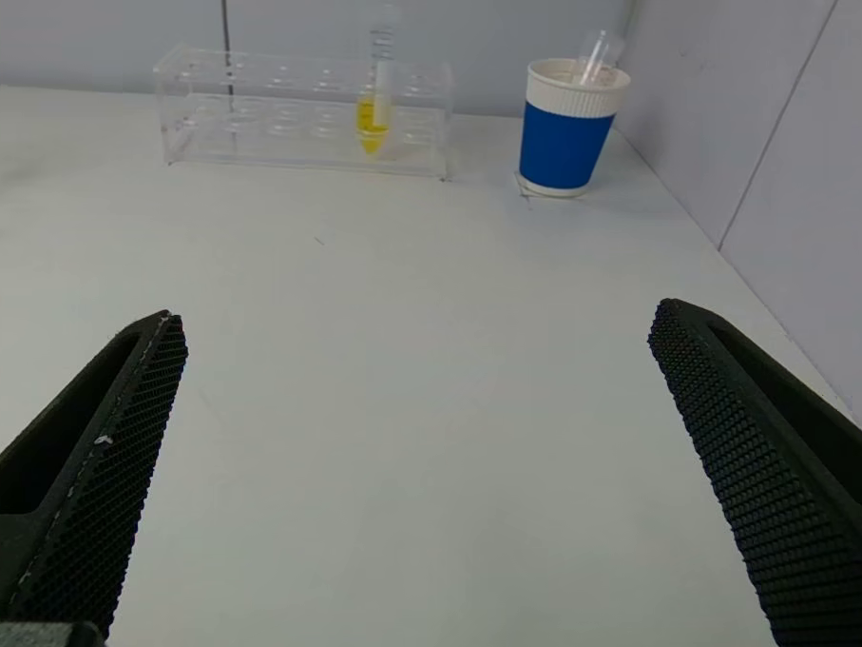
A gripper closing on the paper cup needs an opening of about 6.3 centimeters.
